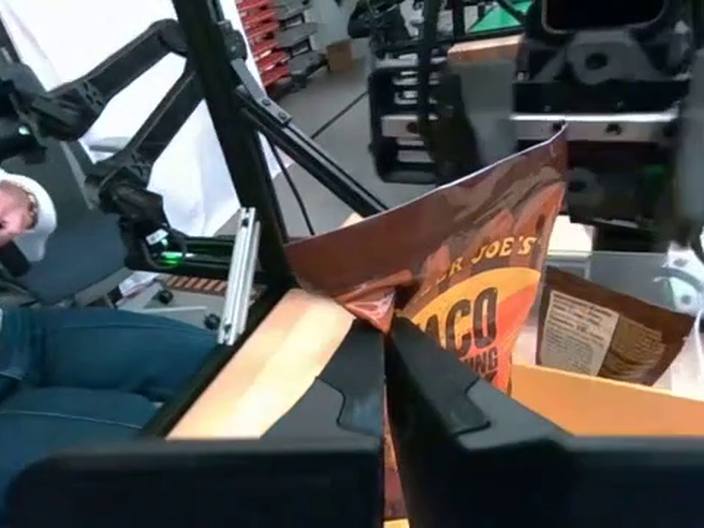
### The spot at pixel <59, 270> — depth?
1400 millimeters

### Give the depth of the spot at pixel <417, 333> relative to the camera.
98 millimeters

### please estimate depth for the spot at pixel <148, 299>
2022 millimeters

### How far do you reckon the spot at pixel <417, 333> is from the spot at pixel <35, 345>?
867 millimeters

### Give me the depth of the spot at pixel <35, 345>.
763 millimeters

